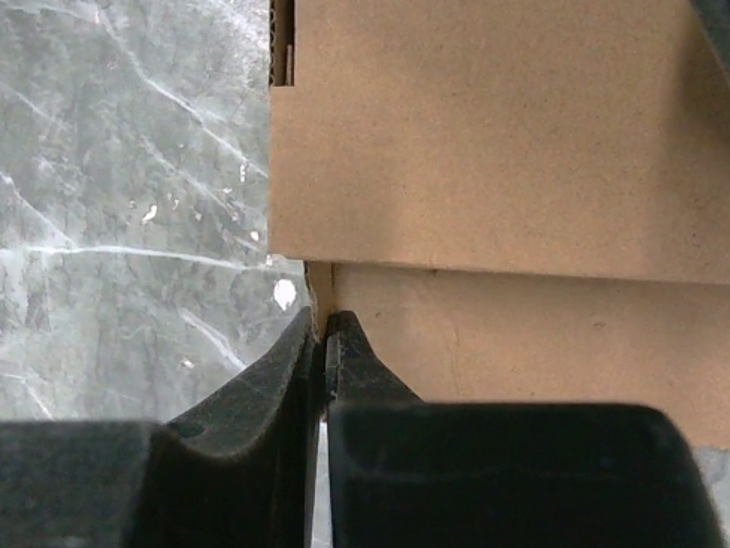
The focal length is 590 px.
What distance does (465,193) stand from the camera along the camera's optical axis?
0.104 meters

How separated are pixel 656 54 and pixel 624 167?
19 millimetres

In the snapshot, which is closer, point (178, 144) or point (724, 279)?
point (724, 279)

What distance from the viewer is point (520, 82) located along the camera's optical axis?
10.0 cm

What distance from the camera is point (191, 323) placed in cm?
17.4

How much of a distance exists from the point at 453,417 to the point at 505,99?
0.262ft

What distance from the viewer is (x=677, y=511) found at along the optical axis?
3.1 cm

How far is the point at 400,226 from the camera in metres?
0.106

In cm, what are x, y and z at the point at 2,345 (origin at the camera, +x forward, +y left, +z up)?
(18.7, 11.8, -2.3)

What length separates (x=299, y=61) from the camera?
103 mm

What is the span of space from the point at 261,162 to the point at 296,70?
0.203ft

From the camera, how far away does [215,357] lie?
0.175 m

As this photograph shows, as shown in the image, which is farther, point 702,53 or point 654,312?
point 654,312

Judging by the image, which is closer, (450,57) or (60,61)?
(450,57)

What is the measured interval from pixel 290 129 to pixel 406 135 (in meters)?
0.021

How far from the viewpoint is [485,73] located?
10.1 centimetres

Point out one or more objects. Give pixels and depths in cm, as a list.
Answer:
- paper box [490,91]: 10.1 cm

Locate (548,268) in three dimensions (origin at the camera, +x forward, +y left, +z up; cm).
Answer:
(10.6, -3.3, 0.1)
